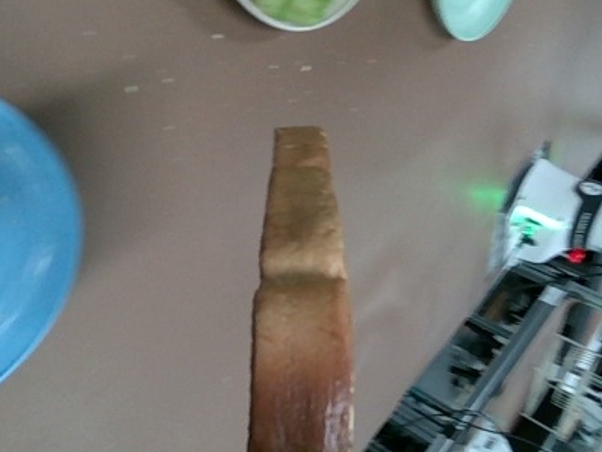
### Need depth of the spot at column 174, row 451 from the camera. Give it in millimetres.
560

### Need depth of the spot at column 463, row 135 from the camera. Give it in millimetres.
802

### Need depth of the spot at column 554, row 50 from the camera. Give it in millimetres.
970

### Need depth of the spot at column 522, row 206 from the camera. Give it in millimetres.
1061

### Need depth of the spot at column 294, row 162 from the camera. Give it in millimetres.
154

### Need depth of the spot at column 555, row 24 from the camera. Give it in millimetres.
928

